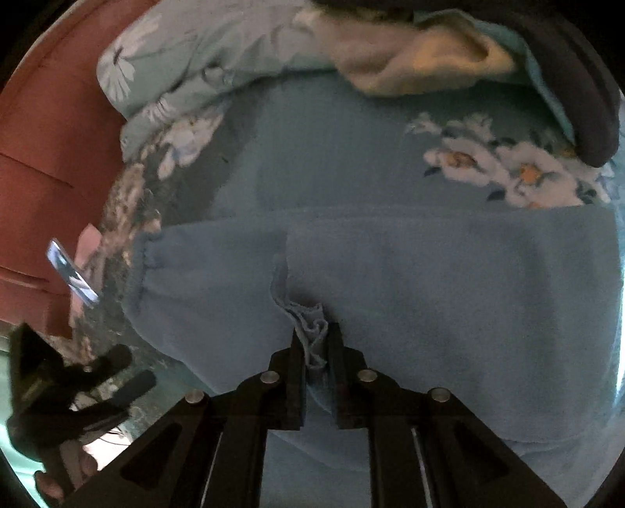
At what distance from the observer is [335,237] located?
156 mm

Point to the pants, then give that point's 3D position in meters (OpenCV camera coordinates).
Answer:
(390, 297), at (0.045, 0.016, 0.130)

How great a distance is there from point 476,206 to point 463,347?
97mm

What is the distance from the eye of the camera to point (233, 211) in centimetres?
22.8

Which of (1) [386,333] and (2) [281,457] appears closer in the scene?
(1) [386,333]

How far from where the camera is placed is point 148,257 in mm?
216

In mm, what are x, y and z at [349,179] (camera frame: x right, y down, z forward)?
(32, -72, 184)

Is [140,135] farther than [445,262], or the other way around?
[140,135]

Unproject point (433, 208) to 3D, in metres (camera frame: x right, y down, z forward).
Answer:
(0.084, -0.041, 0.145)

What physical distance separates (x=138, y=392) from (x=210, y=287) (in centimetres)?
12.9

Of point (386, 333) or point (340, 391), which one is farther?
point (386, 333)

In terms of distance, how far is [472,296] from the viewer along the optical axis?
11.7 centimetres

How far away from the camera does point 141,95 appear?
0.316 meters

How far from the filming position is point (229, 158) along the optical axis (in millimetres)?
255

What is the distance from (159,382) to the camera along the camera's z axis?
8.88 inches

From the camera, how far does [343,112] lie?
0.663 ft

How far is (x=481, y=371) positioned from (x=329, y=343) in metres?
0.093
